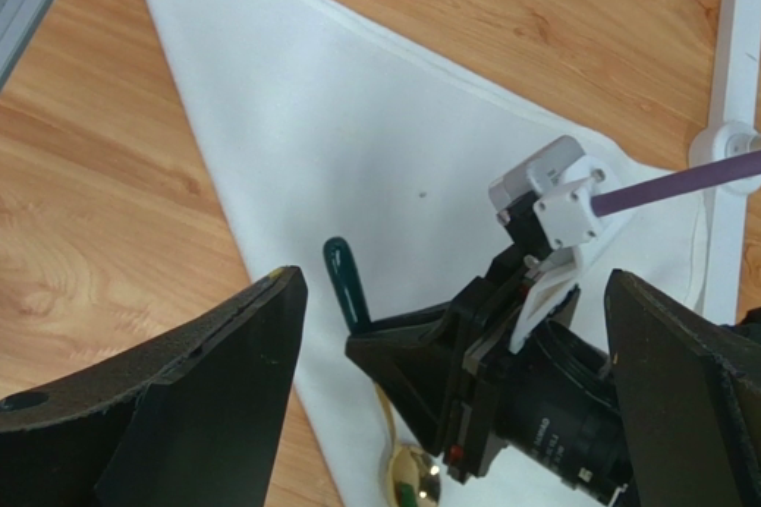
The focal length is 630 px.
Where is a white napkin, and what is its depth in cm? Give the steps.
Position in the image: (359, 138)
Edge pixels: (244, 257), (575, 125)
Apparent span = √((575 - 244)² + (257 - 125)²) = 356 px
Physical span ≈ 24.3 cm
Depth = focal length · physical span / apparent span = 630 · 24.3 / 356 = 43.0 cm
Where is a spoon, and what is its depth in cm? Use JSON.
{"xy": [411, 472], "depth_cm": 37.4}
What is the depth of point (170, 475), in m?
0.080
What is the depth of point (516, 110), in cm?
44.8
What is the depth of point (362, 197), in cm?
40.6
